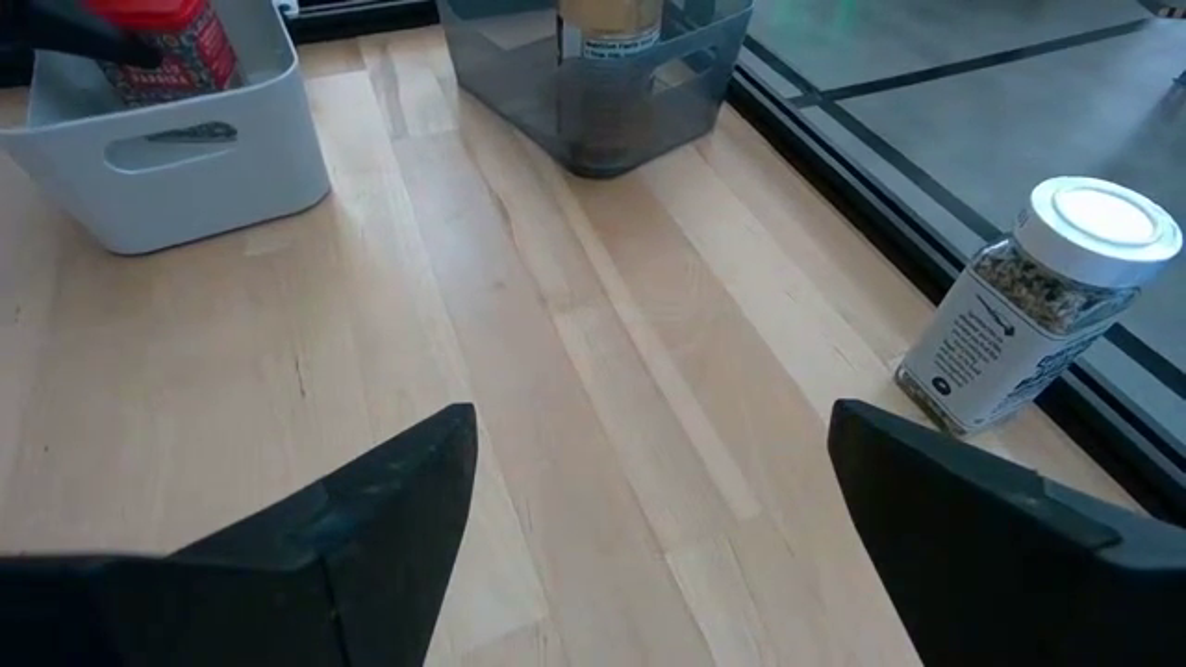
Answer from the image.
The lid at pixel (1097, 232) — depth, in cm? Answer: approx. 19.9 centimetres
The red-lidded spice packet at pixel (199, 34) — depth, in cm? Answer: approx. 34.2 centimetres
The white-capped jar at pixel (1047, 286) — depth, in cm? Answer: approx. 20.9 centimetres
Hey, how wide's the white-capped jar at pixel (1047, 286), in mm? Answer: approx. 52 millimetres
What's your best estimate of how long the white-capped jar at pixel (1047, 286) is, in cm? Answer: approx. 11.4 centimetres
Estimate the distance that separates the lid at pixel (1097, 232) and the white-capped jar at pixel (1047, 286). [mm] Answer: approx. 22 millimetres
